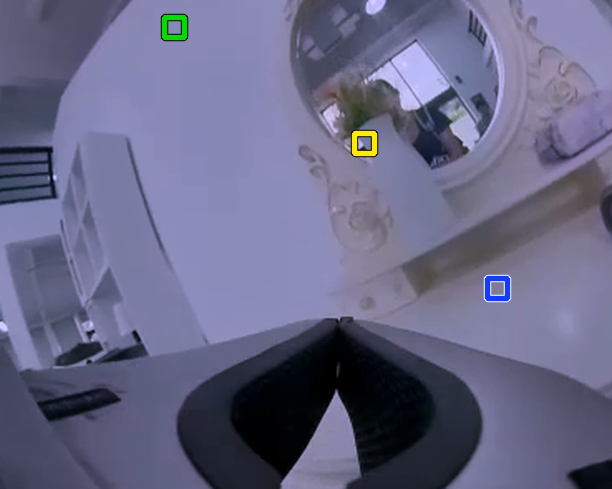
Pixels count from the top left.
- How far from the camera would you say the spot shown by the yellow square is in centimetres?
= 41.8
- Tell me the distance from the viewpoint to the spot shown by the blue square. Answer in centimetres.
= 30.9
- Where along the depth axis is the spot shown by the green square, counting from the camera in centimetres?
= 75.1
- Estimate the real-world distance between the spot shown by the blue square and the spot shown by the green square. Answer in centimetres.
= 134.6
